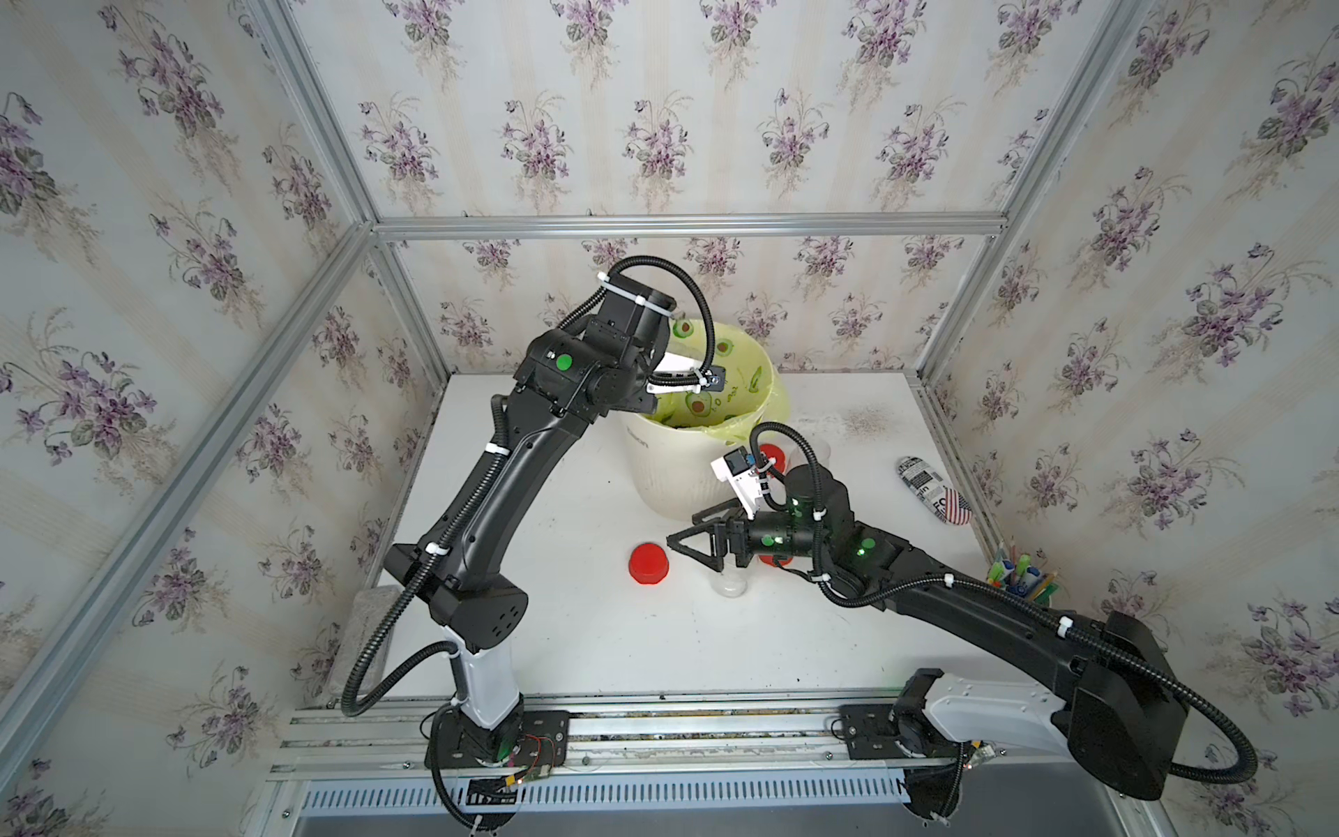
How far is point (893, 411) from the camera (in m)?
1.173
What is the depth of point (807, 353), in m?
1.249
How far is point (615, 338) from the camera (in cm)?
49.5
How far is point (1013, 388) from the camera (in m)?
1.002
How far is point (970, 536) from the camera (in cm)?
96.8
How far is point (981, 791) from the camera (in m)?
0.712
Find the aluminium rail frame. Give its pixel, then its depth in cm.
(729, 748), 74.1 cm
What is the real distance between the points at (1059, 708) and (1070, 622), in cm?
11.3
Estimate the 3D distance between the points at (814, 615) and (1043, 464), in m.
0.505
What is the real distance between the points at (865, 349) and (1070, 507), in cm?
53.6
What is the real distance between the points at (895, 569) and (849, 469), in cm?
54.2
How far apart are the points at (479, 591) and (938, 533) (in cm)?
86.5
